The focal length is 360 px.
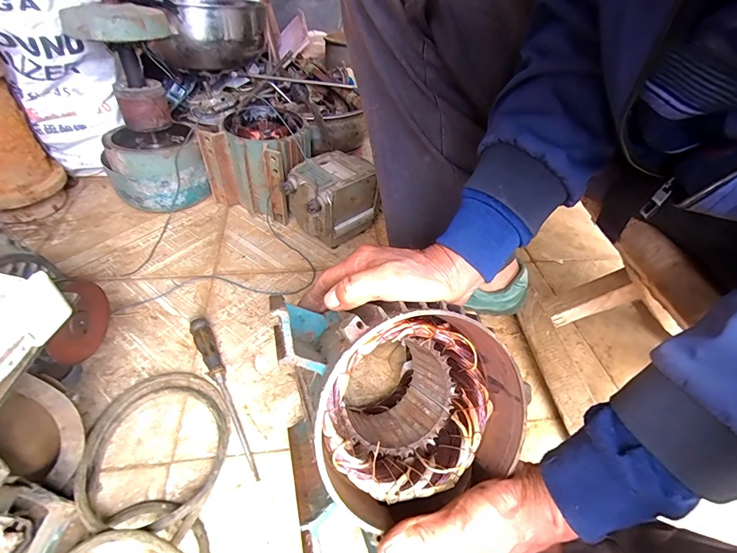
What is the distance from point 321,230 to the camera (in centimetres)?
62.9

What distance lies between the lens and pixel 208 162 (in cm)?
67.6

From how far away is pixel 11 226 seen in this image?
68.2cm

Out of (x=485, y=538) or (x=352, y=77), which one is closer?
(x=485, y=538)

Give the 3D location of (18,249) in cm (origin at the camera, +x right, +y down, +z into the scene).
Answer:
(-42.1, -3.2, 43.2)

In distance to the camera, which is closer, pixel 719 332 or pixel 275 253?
pixel 719 332

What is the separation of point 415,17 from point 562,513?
386mm

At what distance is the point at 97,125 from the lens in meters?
0.714

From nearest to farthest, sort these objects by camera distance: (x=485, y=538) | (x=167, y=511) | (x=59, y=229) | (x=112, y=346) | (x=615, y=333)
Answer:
(x=485, y=538), (x=167, y=511), (x=112, y=346), (x=615, y=333), (x=59, y=229)

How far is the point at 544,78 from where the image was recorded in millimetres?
275

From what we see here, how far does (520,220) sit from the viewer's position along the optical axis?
28.5 cm

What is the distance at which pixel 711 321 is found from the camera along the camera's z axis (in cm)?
21.9

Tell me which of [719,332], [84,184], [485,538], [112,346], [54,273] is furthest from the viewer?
[84,184]

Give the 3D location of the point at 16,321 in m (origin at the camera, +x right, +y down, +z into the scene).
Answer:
(-0.240, 0.031, 0.245)

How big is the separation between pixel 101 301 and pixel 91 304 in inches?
0.49

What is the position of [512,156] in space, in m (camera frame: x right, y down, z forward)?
(0.111, -0.093, 0.279)

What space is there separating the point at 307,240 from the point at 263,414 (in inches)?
13.64

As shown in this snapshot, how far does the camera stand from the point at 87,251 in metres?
0.652

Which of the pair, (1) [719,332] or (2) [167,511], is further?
(2) [167,511]

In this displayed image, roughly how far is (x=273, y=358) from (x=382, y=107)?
361 millimetres

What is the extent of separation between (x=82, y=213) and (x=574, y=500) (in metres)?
0.896

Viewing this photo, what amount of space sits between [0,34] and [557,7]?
2.696 feet

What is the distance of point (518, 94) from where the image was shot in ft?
0.934
